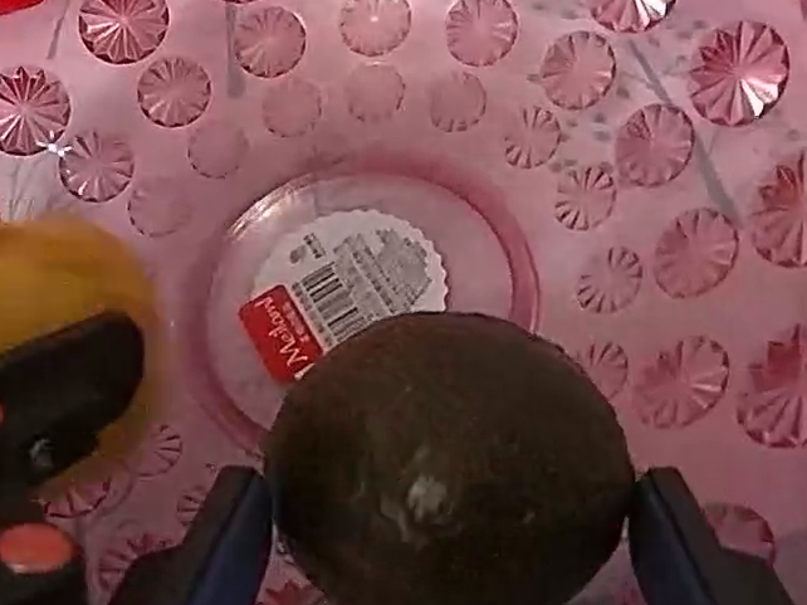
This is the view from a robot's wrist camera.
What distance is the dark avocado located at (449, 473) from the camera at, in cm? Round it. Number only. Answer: 10
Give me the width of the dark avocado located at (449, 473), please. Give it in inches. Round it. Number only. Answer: 2
